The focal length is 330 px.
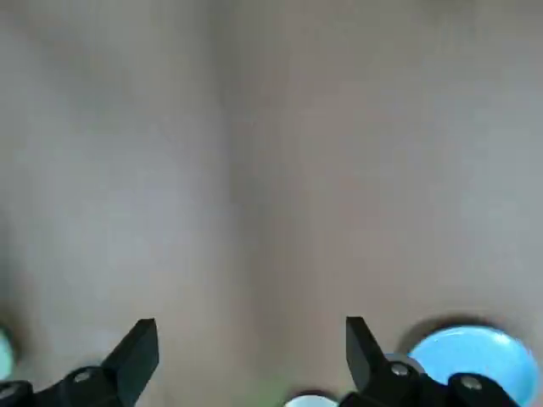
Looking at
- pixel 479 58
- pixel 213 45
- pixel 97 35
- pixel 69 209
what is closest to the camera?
pixel 479 58

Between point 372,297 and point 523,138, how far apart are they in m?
0.326

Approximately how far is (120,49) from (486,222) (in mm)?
636

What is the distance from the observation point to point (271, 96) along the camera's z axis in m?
0.503

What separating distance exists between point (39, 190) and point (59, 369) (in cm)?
44.7

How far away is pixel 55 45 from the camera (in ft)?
1.812

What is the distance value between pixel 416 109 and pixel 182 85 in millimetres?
359

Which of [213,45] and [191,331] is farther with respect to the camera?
[191,331]

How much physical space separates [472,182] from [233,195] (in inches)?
14.55

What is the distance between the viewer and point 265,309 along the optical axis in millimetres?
615

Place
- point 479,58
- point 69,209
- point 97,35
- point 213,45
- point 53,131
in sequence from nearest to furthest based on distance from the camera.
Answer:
point 479,58
point 213,45
point 97,35
point 53,131
point 69,209

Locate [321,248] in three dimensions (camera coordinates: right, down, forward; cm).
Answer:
(8.2, 7.3, 55.7)

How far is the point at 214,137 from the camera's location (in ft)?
1.777

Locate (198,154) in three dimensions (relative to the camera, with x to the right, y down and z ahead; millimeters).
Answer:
(-126, -85, 556)

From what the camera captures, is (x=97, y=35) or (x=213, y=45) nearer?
(x=213, y=45)

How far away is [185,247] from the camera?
0.612 m

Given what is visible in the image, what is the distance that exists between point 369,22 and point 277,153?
0.226m

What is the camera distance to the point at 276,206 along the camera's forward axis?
0.553 meters

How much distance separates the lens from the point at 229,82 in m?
0.511

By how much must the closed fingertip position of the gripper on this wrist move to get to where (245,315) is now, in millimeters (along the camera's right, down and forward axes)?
(-43, 158, 472)

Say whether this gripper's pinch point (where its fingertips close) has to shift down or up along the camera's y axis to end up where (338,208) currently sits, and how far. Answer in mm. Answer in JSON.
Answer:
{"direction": "up", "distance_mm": 49}

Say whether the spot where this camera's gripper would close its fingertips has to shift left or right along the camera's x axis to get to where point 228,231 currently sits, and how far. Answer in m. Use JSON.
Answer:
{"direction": "left", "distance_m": 0.069}

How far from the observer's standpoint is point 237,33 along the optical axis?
48.8 cm

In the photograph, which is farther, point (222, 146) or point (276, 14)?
point (222, 146)

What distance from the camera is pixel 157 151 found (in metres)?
0.569

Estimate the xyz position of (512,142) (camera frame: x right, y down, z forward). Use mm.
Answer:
(334, -87, 454)

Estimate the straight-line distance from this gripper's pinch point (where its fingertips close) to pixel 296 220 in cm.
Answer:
40.1
